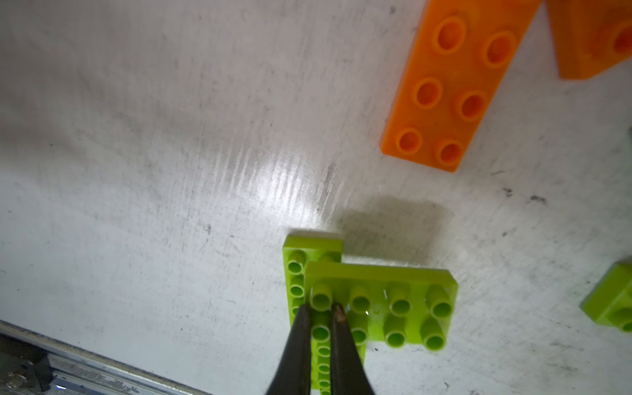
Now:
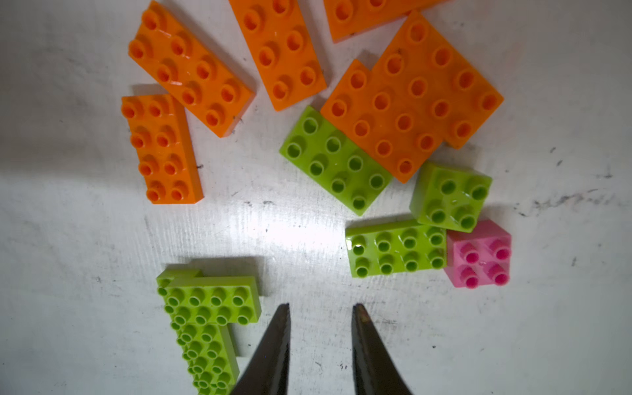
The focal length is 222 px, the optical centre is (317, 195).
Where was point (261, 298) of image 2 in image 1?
hidden
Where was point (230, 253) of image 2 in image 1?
[430, 247]
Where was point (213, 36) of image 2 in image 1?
out of view
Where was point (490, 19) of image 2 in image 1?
out of view
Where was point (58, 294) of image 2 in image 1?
[135, 231]
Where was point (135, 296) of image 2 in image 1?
[254, 263]
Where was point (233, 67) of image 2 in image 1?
out of view
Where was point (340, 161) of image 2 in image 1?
out of view
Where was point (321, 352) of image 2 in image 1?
[457, 375]
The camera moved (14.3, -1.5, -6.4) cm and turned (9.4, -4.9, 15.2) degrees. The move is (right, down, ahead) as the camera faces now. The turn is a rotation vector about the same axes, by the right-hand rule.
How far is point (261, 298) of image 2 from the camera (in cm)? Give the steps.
In image 1: hidden, so can't triangulate
Depth ≈ 18.2 cm
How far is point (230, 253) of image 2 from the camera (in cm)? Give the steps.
In image 1: (430, 247)
Lens distortion: small
Without the rotation = (430, 247) rotated by (-9.4, 4.9, -15.2) degrees = (477, 253)
Disparity in x = 477 − 230 = 247 px
Pixels from centre = 477 − 317 = 160 px
Depth = (focal length × move right − pixels from centre × move ahead) / disparity = (222 × 14.3 − 160 × (-6.4)) / 247 = (3174.6 − (-1024)) / 247 = 4198.6 / 247 = 17.0 cm
